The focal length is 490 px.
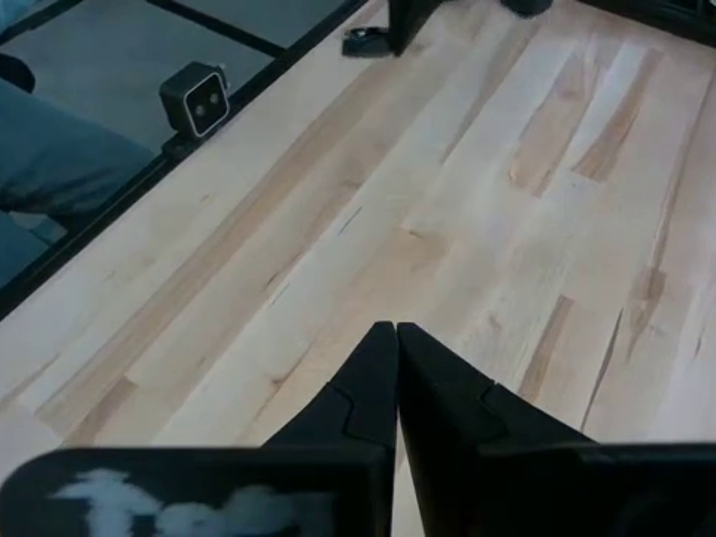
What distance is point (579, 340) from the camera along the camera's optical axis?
1.108 feet

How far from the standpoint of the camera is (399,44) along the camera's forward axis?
393 millimetres

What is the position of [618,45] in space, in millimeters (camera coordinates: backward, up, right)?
(-541, 251, 293)

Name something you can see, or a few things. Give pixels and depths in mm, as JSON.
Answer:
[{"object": "small black box", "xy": [196, 97], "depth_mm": 388}]

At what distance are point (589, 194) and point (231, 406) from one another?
0.334 m

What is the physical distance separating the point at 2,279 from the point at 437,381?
39.0 centimetres

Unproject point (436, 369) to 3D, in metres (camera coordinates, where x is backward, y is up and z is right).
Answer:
(-0.081, -0.017, 0.013)

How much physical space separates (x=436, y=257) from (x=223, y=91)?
0.744ft

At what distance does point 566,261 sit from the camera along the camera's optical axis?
1.227 feet

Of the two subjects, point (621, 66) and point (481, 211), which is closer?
point (481, 211)

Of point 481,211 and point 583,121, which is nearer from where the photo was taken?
point 481,211

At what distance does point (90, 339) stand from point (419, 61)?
1.312 ft

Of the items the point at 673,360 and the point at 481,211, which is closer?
the point at 673,360

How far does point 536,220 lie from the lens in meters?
0.395

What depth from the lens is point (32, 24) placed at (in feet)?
6.494

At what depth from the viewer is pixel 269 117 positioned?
1.459 ft

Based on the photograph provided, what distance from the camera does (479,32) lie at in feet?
1.771

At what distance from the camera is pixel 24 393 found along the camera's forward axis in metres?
0.298
